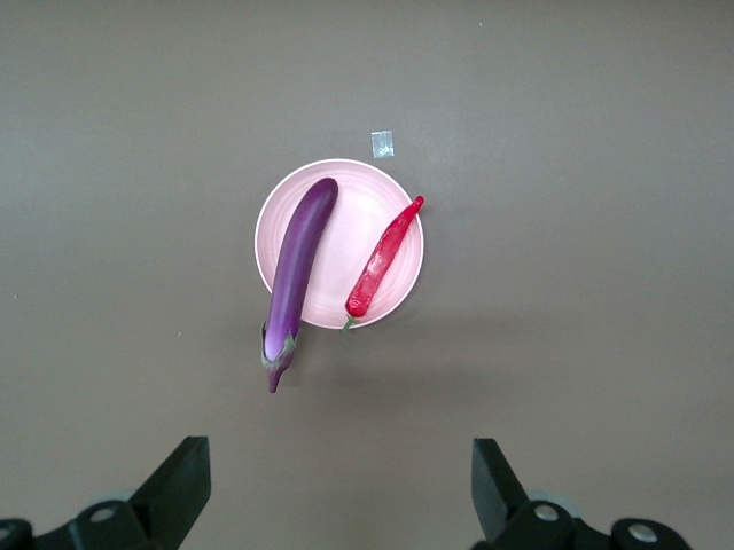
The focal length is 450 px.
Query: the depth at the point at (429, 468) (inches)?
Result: That's 22.2 in.
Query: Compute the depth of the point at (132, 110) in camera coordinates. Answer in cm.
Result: The camera is 52.9 cm from the point at (132, 110).
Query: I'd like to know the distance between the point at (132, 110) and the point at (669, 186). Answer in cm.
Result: Around 63.4 cm.
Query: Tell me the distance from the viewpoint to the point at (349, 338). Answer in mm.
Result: Somewhere near 549 mm.
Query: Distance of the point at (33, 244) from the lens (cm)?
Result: Estimated at 55.9 cm.
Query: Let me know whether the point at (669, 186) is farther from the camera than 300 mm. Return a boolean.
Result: true
